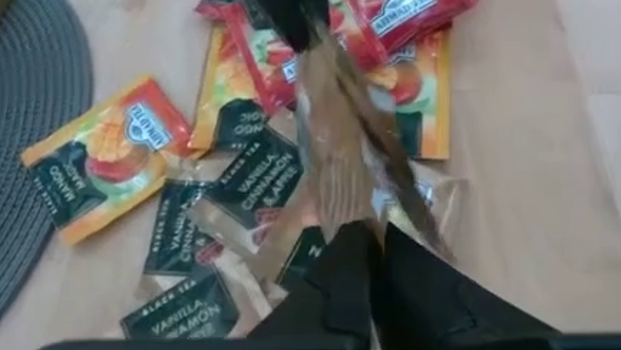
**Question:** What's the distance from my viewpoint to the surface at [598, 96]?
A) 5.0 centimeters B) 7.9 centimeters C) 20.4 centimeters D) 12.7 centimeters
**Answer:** C)

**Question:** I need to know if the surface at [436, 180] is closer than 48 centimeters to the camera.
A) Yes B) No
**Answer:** A)

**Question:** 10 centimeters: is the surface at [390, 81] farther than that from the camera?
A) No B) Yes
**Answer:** B)

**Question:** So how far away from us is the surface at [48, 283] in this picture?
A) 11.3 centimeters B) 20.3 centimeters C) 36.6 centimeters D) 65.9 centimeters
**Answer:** B)

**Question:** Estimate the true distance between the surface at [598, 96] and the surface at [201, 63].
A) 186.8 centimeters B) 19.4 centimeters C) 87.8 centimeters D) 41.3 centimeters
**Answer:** B)

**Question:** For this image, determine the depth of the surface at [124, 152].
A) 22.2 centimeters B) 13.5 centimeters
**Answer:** A)

